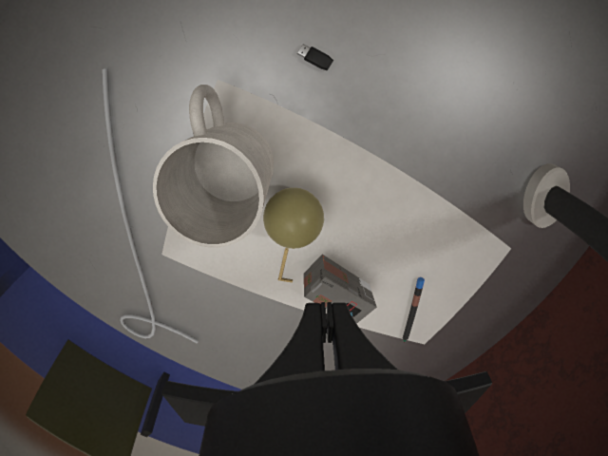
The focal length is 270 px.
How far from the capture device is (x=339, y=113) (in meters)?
0.234

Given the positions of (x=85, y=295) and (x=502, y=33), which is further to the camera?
(x=85, y=295)

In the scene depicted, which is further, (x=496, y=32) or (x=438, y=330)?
(x=438, y=330)

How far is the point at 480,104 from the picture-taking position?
22.4cm

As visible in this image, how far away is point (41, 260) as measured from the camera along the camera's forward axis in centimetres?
30.8

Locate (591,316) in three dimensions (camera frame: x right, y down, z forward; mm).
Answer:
(516, 159, 268)

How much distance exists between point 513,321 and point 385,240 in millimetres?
378

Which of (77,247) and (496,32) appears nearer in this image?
(496,32)

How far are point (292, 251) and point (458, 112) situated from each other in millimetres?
237

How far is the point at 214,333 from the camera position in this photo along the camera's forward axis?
0.372 m

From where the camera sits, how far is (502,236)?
303 millimetres

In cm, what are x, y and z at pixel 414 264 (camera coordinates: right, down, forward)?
(13.9, 4.6, 31.8)

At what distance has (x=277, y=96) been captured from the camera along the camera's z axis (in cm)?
22.5

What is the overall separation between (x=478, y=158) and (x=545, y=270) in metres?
0.295

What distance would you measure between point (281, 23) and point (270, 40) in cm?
1.9

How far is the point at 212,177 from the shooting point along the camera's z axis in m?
0.255

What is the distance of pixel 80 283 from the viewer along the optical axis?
32.8cm

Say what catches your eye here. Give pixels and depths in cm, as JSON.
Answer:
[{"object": "mug", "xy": [214, 178], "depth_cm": 25.6}, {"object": "ball", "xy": [294, 218], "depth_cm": 22.3}, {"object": "hex key", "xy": [282, 267], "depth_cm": 30.9}, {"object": "plug", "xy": [315, 57], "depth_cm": 20.1}, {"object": "pen", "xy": [413, 308], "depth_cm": 34.3}, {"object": "box", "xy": [338, 288], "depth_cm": 27.6}]
